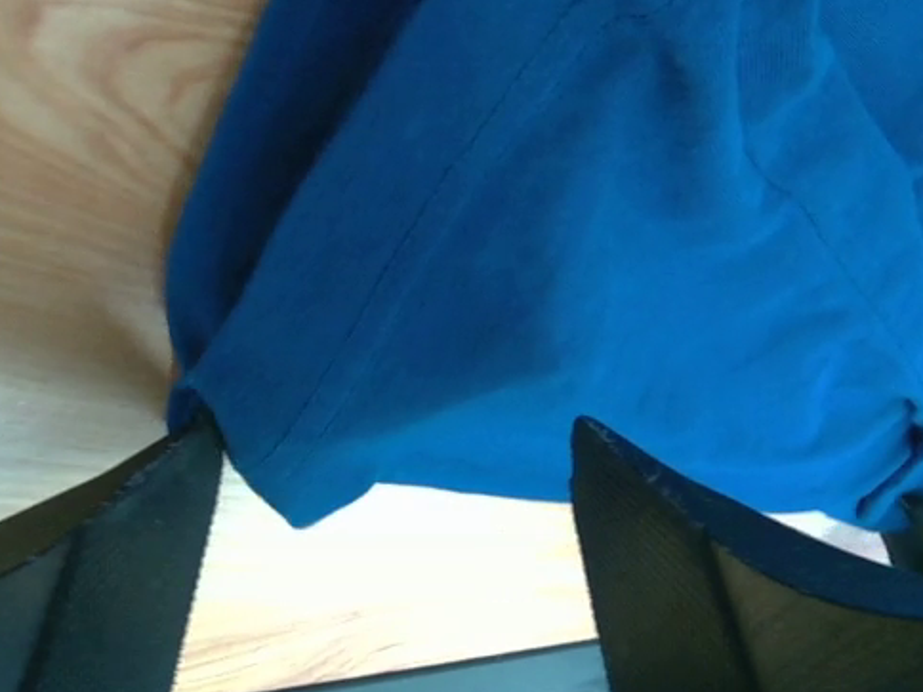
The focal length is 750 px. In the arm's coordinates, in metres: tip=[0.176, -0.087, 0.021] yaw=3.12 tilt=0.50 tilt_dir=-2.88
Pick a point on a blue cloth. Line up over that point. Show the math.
Blue cloth: pixel (622, 147)
Going straight down, the gripper lands at: (379, 419)
Gap right in the picture ≈ 0.051 m
Gap up in the picture ≈ 0.048 m
Picture right, in the arm's axes = (cos(yaw), sin(yaw)) = (cos(3.12), sin(3.12)) = (-1.000, 0.022)
Picture up, in the arm's axes = (-sin(yaw), cos(yaw)) = (-0.022, -1.000)
Move = gap right * picture right + gap up * picture up = 0.051 * (-1.000, 0.022) + 0.048 * (-0.022, -1.000) = (-0.052, -0.047) m
Goal = tip + move = (0.176, -0.087) + (-0.052, -0.047) = (0.124, -0.134) m
Length of the move = sqrt((-0.052)^2 + (-0.047)^2) = 0.070 m
Lined up before the move (within 0.02 m)? 0.070 >= 0.02, so no
